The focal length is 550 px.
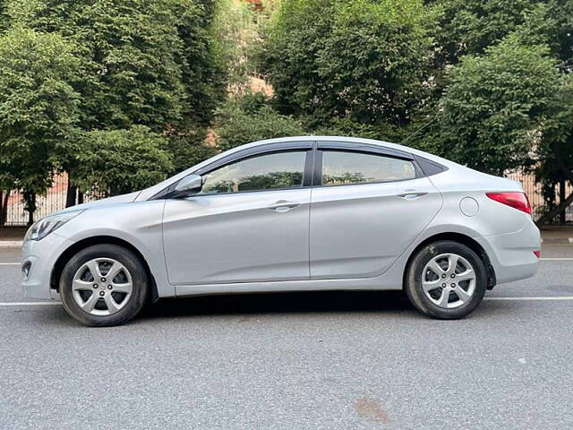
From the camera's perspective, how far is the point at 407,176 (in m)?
5.50

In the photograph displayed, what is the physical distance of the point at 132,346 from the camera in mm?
4656

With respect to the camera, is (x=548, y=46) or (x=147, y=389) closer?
(x=147, y=389)

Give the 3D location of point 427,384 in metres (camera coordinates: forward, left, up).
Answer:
(3.79, -0.97, -1.17)

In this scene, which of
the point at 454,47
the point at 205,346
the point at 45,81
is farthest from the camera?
the point at 454,47

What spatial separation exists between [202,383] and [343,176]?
252 centimetres

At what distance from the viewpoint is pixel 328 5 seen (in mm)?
16109

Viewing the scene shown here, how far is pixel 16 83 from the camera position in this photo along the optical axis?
39.1 ft

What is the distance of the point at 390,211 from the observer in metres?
5.30

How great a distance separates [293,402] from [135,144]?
10793 mm

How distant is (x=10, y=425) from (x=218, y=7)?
17.3 meters

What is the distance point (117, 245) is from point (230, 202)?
1131mm

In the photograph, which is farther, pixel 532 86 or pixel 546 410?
pixel 532 86

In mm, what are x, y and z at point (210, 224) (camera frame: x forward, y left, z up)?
(5184, 710, -88)

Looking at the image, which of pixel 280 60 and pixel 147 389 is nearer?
pixel 147 389

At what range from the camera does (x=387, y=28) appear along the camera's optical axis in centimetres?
1400

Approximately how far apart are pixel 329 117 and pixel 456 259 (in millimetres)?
11289

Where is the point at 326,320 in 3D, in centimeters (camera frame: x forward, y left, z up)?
(545, -39, -104)

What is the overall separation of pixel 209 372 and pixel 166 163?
33.2 ft

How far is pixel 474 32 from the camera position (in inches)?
576

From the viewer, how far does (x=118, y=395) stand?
3.64 meters

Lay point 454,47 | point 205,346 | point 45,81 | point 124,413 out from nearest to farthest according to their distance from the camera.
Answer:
point 124,413 → point 205,346 → point 45,81 → point 454,47

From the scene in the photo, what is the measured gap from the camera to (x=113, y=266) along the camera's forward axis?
5.10 m
